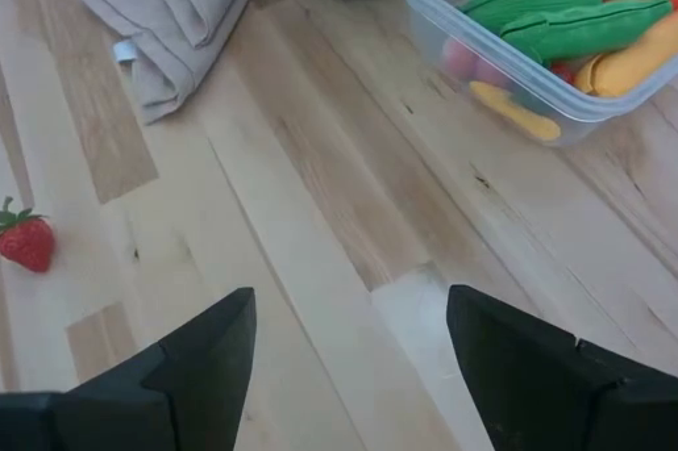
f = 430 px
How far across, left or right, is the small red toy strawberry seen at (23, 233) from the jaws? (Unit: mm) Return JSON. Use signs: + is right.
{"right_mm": -195}

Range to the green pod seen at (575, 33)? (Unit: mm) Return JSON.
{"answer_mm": 260}

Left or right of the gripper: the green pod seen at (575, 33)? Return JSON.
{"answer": "right"}

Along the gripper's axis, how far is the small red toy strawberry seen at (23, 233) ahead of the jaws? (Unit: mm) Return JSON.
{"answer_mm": 155}

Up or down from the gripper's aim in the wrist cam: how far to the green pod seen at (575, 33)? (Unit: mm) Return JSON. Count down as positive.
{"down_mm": -77}

